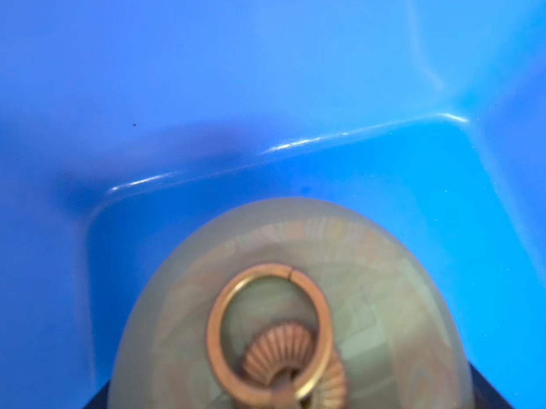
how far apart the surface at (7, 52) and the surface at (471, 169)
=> ~22.5 centimeters
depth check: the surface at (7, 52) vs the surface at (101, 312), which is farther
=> The surface at (101, 312)
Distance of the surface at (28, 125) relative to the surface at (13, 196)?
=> ~2.9 centimeters
